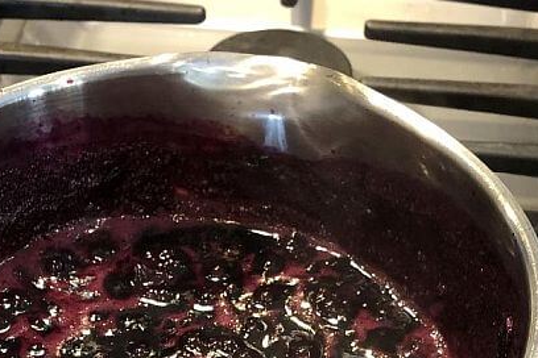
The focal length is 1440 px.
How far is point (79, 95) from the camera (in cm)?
44.0
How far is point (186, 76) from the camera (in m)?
0.441
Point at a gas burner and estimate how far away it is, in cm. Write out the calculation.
Pixel: (289, 48)
Edge pixels: (212, 46), (347, 57)
Size in pixels = √((347 - 212)² + (57 - 46)²) = 135 px
Real size ≈ 5.0 cm
Depth = focal length · real size / size in pixels = 1440 · 5.0 / 135 = 53.3 cm
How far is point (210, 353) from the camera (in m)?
0.442
